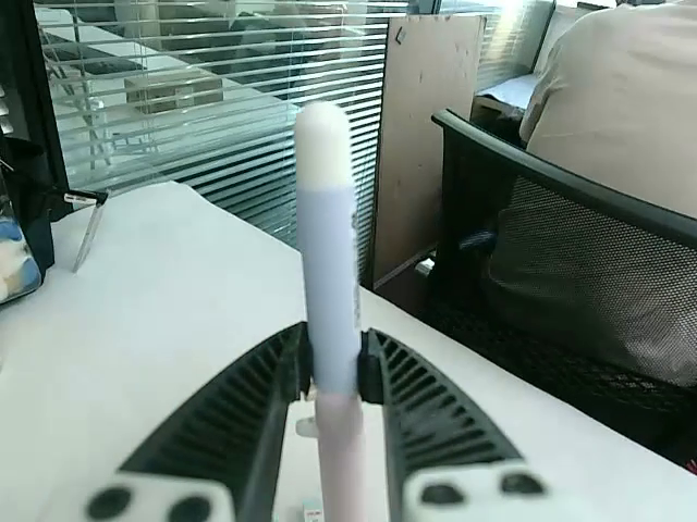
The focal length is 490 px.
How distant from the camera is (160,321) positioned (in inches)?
22.01

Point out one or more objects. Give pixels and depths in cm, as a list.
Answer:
- white pen (328, 218): 11.8 cm

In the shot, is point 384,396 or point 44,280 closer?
point 384,396

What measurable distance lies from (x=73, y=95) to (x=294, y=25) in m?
0.447

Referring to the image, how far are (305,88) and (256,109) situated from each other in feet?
0.458

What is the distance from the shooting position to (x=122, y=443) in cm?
42.9

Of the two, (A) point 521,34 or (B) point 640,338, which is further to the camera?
(A) point 521,34

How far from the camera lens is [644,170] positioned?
684mm

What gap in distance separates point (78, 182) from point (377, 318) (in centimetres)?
53.5

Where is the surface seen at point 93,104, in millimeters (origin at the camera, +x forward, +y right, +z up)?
(750, -405, 238)

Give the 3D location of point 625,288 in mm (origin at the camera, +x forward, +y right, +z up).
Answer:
(660, 356, -37)

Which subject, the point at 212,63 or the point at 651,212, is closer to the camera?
the point at 651,212

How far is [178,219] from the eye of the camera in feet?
2.433

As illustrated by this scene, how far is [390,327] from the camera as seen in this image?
23.90 inches

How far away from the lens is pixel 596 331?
715mm

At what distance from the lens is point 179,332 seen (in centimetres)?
54.9

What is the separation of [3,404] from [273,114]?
29.67 inches

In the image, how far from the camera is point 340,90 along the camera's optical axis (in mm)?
1165
